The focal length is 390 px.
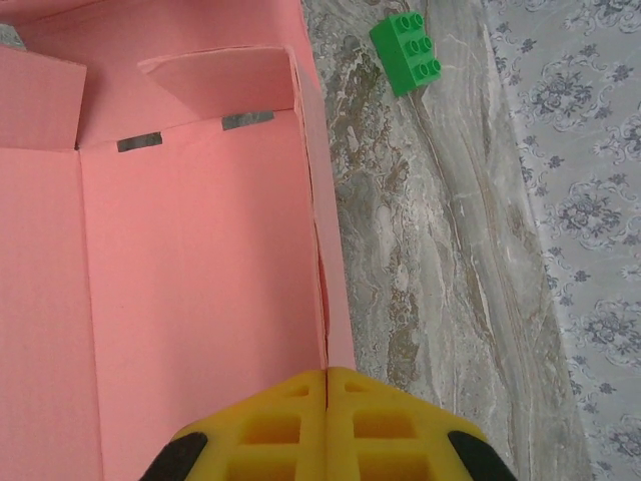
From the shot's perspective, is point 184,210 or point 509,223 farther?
point 509,223

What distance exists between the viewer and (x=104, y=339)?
14.9 centimetres

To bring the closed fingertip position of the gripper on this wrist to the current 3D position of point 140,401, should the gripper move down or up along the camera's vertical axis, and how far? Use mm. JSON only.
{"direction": "down", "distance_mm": 26}

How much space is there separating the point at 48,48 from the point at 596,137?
0.404 metres

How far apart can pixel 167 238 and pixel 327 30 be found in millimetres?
171

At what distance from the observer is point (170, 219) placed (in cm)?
15.2

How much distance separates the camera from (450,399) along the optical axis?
0.268 metres

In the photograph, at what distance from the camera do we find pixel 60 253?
0.145 m

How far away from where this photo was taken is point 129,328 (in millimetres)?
150

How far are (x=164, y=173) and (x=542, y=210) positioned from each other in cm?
37.6

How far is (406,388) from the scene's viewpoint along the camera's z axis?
0.245m

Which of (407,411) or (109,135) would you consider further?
(109,135)

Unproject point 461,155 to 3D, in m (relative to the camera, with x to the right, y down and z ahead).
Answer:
(0.111, -0.068, 0.311)

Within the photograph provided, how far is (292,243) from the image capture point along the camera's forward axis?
0.145m

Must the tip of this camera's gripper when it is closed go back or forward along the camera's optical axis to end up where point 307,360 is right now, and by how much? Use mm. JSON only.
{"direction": "forward", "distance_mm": 46}

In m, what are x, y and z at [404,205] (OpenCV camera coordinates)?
(0.055, -0.024, 0.264)

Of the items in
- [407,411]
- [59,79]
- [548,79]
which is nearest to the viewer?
[407,411]

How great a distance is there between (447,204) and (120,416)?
0.243 meters

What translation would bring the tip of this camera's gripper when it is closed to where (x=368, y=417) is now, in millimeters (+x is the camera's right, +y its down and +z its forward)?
(7, -3, -22)

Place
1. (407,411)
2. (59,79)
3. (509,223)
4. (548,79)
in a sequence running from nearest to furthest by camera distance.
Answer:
(407,411) → (59,79) → (509,223) → (548,79)

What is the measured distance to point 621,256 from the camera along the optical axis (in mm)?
354

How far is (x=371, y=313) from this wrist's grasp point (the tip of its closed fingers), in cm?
14.5

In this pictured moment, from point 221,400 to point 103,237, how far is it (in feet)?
0.254

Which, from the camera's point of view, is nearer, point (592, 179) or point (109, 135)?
point (109, 135)

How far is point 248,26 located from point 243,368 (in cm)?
12.2

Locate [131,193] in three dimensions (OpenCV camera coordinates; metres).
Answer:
(-0.074, -0.018, 0.152)

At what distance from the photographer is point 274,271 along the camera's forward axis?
0.146 metres
